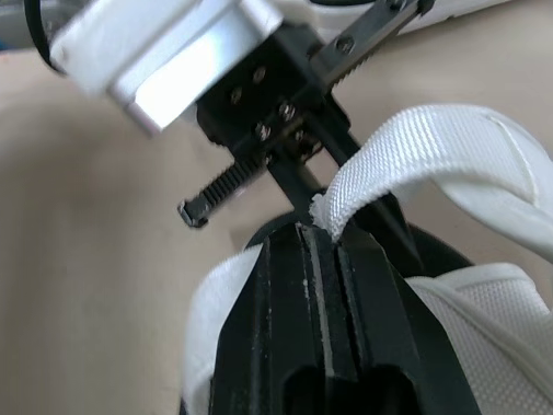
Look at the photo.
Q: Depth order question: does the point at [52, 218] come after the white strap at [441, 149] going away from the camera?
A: yep
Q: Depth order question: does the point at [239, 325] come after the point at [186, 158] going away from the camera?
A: nope
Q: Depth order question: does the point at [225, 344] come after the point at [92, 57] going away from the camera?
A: nope
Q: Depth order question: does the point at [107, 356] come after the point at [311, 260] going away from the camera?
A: yep
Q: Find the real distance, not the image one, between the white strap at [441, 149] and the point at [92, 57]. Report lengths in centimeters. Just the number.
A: 7.0
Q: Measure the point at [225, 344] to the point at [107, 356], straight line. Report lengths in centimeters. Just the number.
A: 12.9
